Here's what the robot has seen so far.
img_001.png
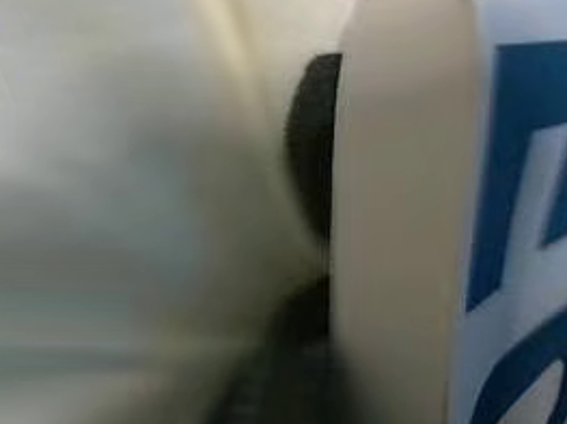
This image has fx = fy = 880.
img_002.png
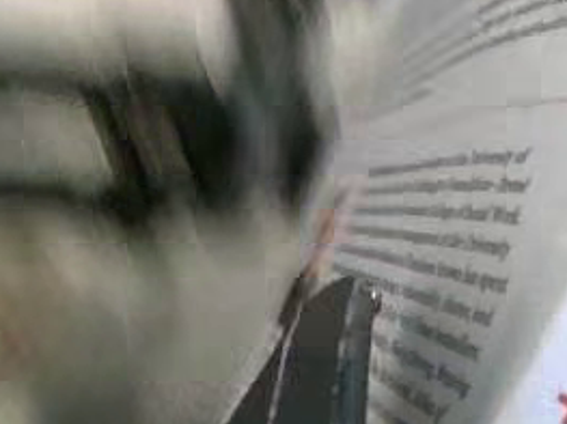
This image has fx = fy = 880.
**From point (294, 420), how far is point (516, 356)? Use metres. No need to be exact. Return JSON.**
{"estimate_m": 0.02}

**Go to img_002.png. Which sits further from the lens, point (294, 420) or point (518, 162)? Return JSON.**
{"estimate": "point (518, 162)"}

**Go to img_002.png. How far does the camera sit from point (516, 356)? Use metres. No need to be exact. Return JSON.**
{"estimate_m": 0.07}

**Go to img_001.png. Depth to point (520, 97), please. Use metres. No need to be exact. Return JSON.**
{"estimate_m": 0.08}

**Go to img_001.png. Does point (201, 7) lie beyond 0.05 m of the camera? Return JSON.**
{"estimate": true}

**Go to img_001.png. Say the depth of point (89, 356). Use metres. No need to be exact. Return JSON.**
{"estimate_m": 0.09}

